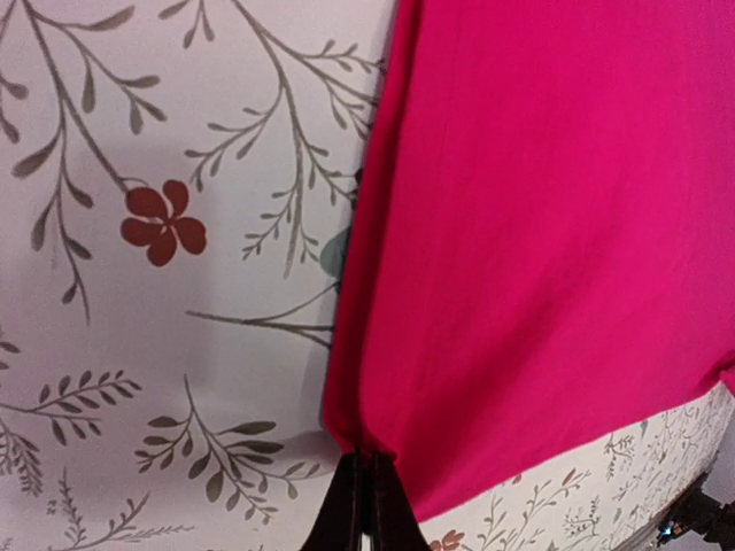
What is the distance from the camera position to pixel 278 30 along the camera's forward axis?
0.251 feet

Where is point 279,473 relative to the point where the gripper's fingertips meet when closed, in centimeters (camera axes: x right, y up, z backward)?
(-2.4, -0.6, -0.5)

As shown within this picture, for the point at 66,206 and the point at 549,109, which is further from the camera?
the point at 549,109

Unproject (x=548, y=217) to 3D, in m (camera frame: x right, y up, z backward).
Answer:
(0.059, 0.017, -0.116)

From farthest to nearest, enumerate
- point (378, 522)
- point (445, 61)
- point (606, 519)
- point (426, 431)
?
1. point (606, 519)
2. point (426, 431)
3. point (445, 61)
4. point (378, 522)

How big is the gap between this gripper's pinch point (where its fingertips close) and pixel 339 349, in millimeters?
33

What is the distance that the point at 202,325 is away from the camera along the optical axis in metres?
0.083

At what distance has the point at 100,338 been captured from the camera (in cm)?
7.3

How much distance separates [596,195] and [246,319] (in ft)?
0.413

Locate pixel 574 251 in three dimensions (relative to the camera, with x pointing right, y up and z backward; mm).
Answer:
(75, 6, -125)

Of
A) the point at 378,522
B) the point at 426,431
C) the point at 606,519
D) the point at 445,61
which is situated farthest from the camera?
the point at 606,519

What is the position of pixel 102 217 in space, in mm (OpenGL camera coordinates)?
(-55, 11, -70)

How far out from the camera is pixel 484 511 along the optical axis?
0.144m

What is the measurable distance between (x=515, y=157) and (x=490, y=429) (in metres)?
0.089

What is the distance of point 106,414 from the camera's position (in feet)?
0.250

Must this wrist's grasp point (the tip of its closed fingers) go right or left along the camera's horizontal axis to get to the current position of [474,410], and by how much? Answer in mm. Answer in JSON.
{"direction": "right", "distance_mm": 35}

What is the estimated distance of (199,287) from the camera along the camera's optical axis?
0.081 metres

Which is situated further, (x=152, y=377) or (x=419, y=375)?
(x=419, y=375)

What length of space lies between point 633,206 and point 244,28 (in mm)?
159

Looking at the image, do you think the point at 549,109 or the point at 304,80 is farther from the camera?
the point at 549,109

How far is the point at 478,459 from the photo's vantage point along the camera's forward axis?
124 millimetres

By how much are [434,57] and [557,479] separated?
7.79 inches

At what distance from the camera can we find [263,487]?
98 millimetres

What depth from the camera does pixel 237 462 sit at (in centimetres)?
9.3

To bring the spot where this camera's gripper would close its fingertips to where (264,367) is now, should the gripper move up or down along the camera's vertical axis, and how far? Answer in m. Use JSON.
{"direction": "up", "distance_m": 0.028}

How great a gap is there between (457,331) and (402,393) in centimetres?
2.4

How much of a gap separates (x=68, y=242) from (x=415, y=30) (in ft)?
0.316
